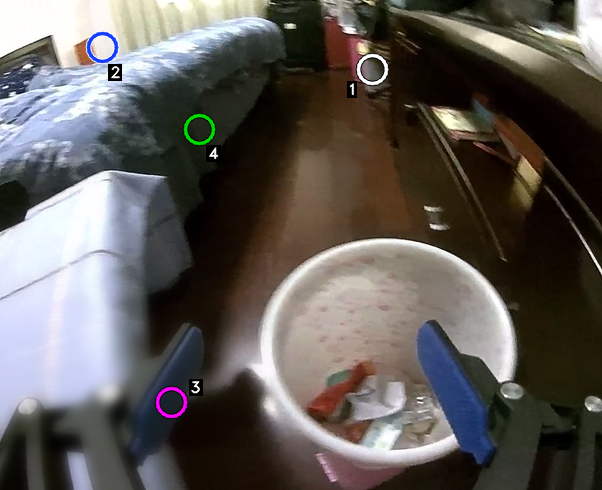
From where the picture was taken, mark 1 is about 175.4 centimeters away.
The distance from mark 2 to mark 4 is 285.6 centimeters.
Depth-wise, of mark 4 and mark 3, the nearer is mark 3.
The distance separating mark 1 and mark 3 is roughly 208.0 centimeters.
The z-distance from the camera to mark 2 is 239.5 centimeters.
